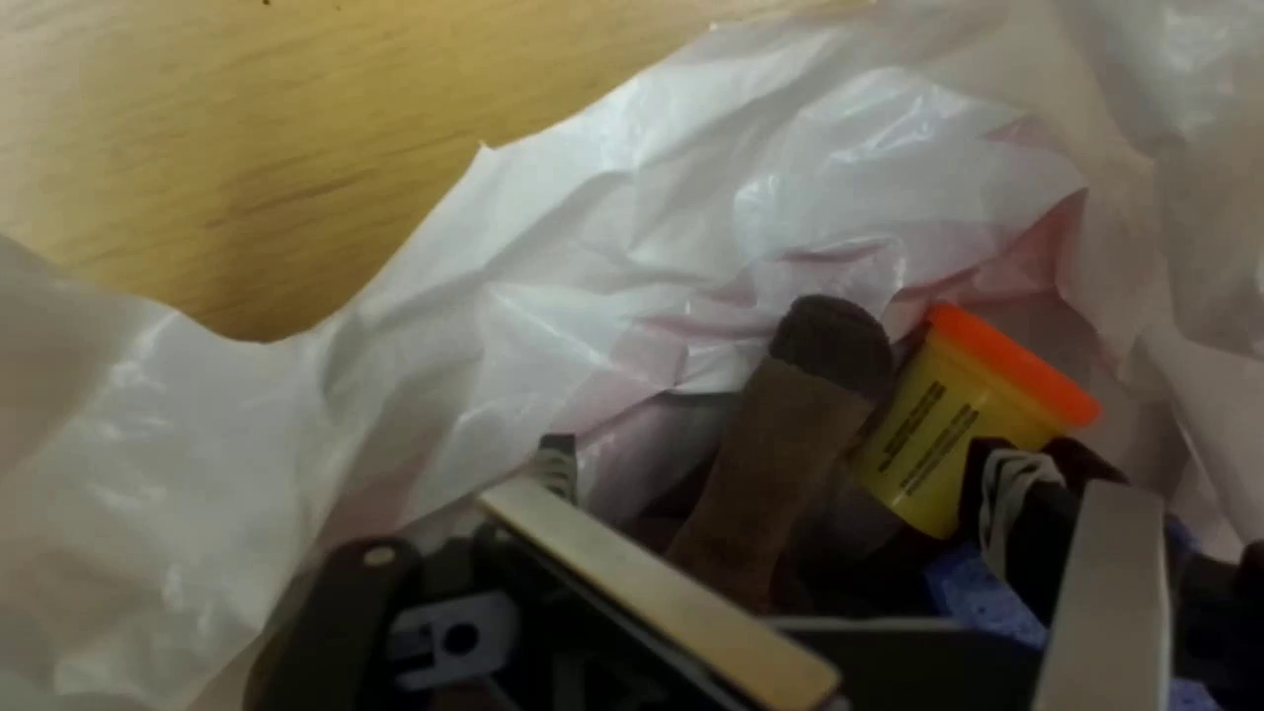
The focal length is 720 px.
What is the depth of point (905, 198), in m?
0.183
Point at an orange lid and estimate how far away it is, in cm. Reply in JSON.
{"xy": [1007, 358], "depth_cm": 16.9}
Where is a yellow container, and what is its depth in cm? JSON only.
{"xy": [981, 391], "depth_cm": 17.1}
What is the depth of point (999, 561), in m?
0.147
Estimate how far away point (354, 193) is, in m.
0.188
